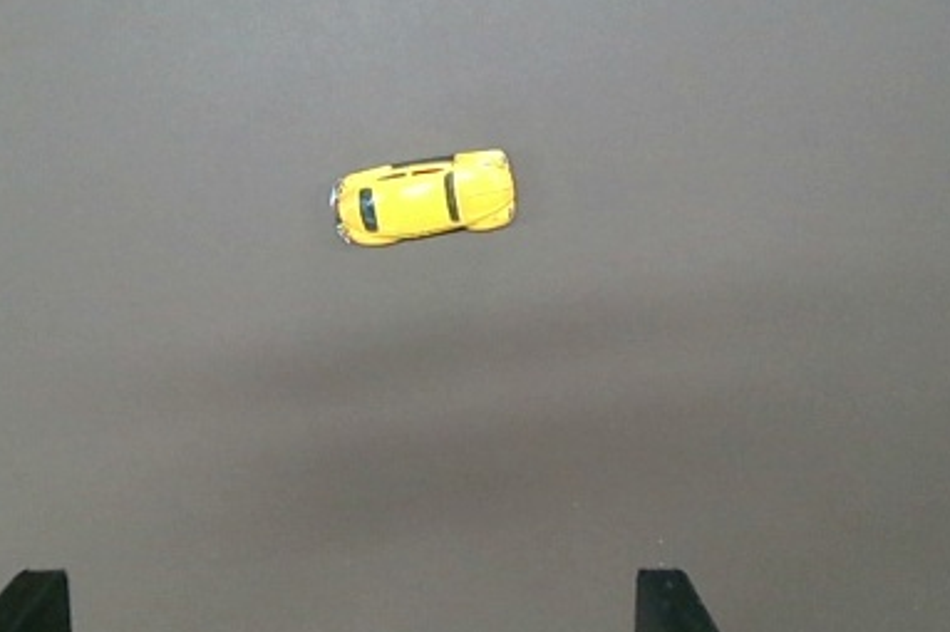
What translation, sideways and vertical only, points the jaws at the yellow beetle car (mm)? A rough figure will do. Answer in JSON. Count right and down as positive. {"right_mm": 13, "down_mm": -41}
fingertips to the yellow beetle car, forward component along the gripper's pointing direction only (mm)? A rough figure will do. Answer in JSON. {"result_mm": 406}
